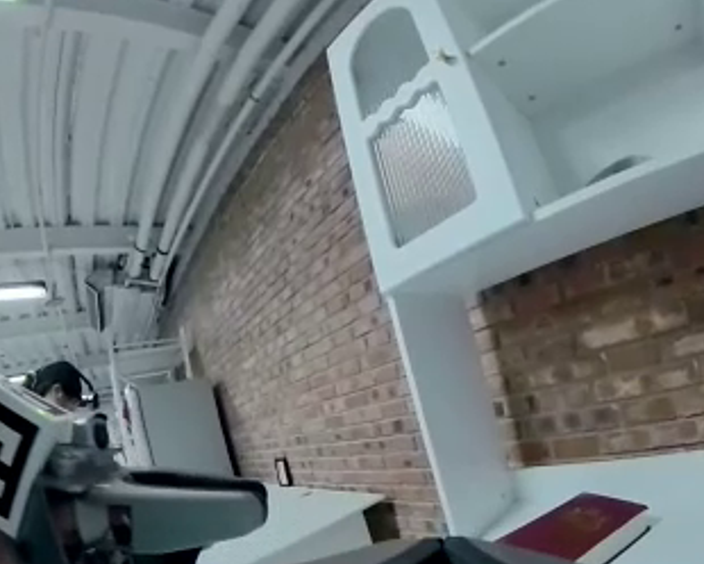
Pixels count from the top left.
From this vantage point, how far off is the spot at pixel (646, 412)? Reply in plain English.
The camera is separated from the spot at pixel (646, 412) by 18.2 inches.

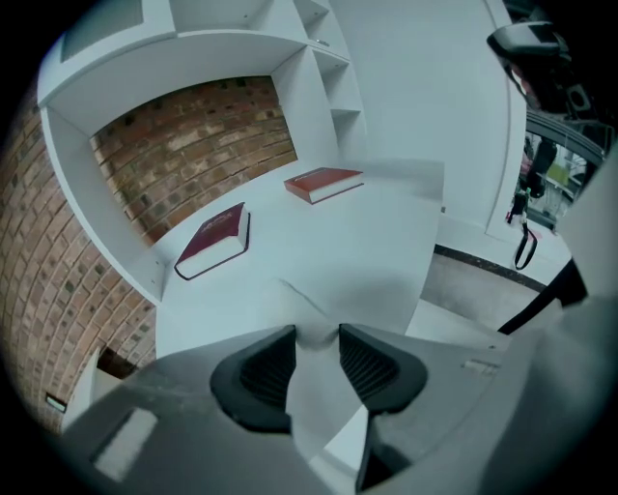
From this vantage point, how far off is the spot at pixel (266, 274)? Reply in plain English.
The camera is separated from the spot at pixel (266, 274) by 8.1 inches.

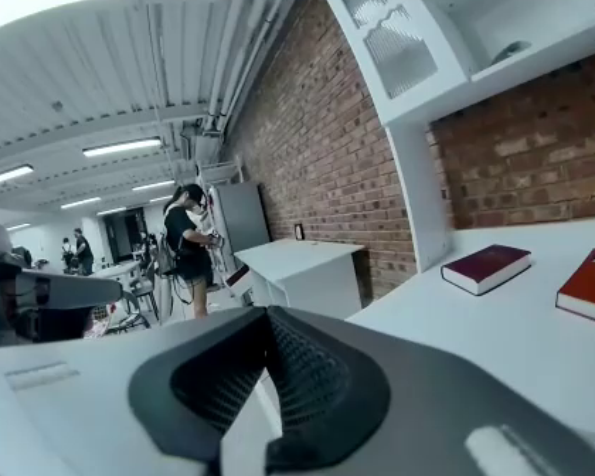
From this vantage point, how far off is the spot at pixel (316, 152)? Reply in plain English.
The camera is separated from the spot at pixel (316, 152) by 55.7 inches.

